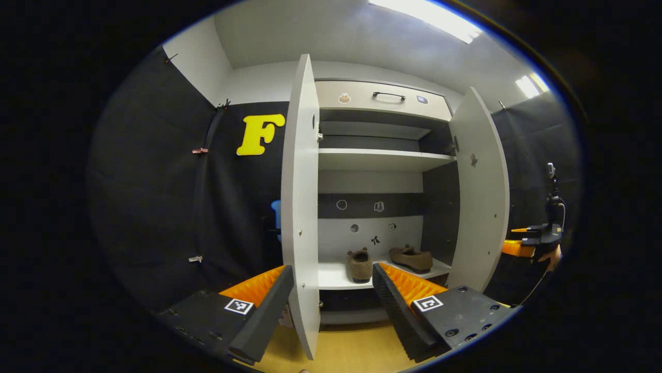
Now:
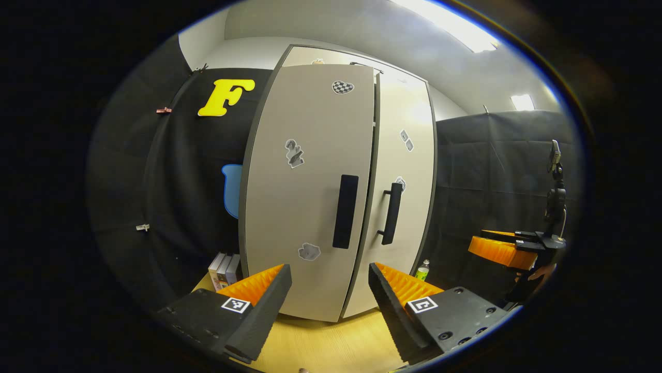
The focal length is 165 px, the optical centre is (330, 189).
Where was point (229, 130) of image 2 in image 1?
[271, 167]
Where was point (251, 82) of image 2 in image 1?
[280, 116]
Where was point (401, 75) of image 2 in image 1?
[421, 95]
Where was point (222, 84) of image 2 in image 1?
[252, 121]
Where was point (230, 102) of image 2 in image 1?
[266, 140]
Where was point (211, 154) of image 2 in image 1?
[260, 191]
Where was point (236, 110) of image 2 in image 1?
[273, 146]
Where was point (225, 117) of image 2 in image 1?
[265, 155]
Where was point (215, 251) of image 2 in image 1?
hidden
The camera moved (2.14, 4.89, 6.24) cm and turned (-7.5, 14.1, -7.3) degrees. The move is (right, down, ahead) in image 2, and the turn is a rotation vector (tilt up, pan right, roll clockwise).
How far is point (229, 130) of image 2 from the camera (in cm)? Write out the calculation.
Same point in image 1: (271, 167)
Lens distortion: too large to triangulate
Estimated depth ≈ 74.2 cm
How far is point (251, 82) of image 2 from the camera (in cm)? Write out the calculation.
Same point in image 1: (280, 116)
Lens distortion: too large to triangulate
Estimated depth ≈ 74.7 cm
